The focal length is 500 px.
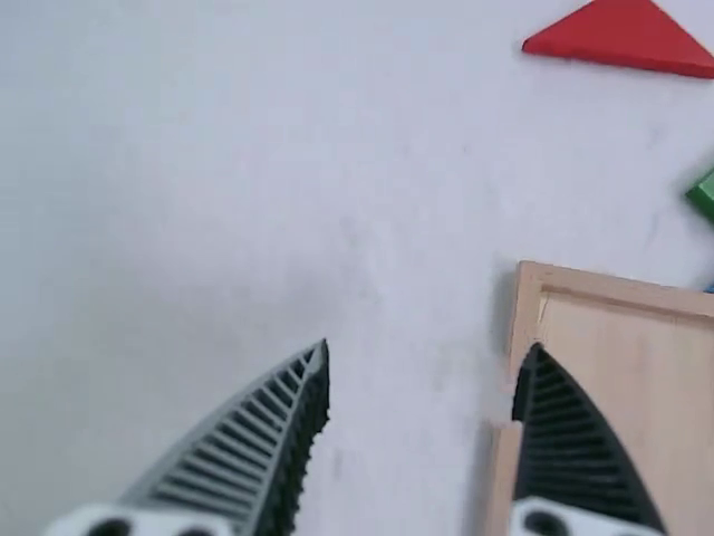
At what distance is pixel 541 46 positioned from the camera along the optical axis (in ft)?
0.823

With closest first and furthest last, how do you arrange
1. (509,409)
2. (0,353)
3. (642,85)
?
(509,409) → (0,353) → (642,85)

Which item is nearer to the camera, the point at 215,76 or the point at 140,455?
the point at 140,455

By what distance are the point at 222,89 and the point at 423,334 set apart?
0.530 ft

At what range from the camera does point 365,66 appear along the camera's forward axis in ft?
0.849

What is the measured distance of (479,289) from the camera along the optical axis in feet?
0.714

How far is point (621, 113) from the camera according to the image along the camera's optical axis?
0.241 m

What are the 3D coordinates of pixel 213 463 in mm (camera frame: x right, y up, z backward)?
(-25, -34, -88)

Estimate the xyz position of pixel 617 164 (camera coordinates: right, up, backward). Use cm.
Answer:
(12.0, 4.8, -23.2)

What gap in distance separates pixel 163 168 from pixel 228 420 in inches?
7.24

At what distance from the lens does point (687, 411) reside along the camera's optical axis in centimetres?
19.7

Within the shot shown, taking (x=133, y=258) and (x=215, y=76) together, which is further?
(x=215, y=76)

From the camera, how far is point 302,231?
232mm

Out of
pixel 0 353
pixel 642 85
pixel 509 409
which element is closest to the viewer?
pixel 509 409

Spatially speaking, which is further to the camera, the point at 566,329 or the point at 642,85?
the point at 642,85

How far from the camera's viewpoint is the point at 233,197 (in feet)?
0.787

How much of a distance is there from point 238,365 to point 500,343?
111 mm

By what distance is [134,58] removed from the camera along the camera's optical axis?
27.1cm

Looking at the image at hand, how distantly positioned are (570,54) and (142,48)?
223 millimetres

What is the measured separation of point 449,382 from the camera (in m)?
0.207

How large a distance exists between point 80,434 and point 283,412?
153 millimetres

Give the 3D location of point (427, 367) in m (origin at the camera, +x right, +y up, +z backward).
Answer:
(0.029, -0.041, -0.209)

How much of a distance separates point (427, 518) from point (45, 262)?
0.666 ft
